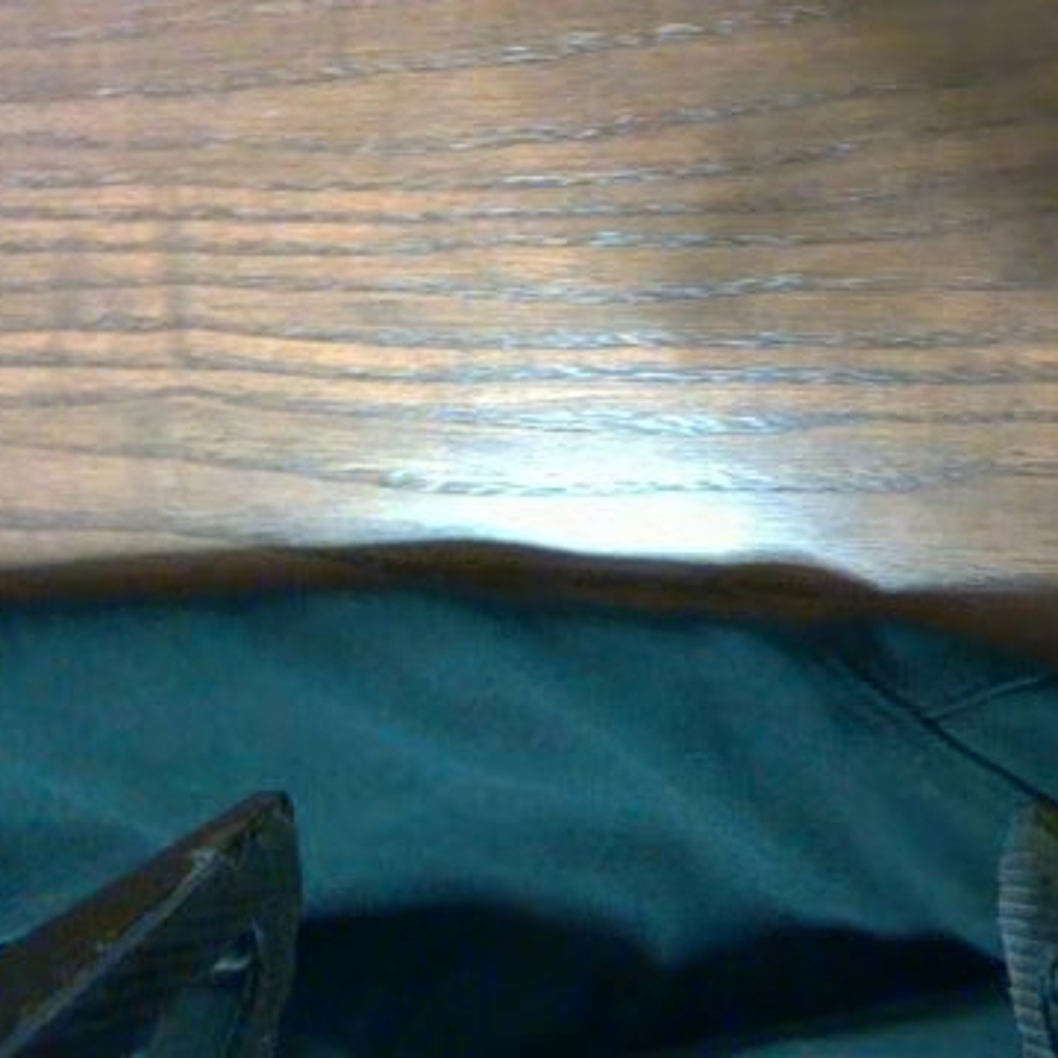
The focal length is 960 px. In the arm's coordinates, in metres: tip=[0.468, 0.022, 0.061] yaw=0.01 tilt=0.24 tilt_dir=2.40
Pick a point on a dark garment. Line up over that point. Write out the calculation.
Dark garment: at (656, 818)
Going straight down, the gripper lands at: (723, 637)
Gap right in the picture: about -0.011 m
Gap up in the picture: about -0.036 m
Picture right, in the arm's axes = (cos(yaw), sin(yaw)) = (cos(0.01), sin(0.01)) = (1.000, 0.010)
Picture up, in the arm's axes = (-sin(yaw), cos(yaw)) = (-0.010, 1.000)
Move = gap right * picture right + gap up * picture up = -0.011 * (1.000, 0.010) + (-0.036) * (-0.010, 1.000) = (-0.011, -0.036) m
Goal = tip + move = (0.468, 0.022) + (-0.011, -0.036) = (0.457, -0.014) m
Length of the move = sqrt((-0.011)^2 + (-0.036)^2) = 0.038 m
Lined up before moving (within 0.02 m)? 0.038 >= 0.02, so no
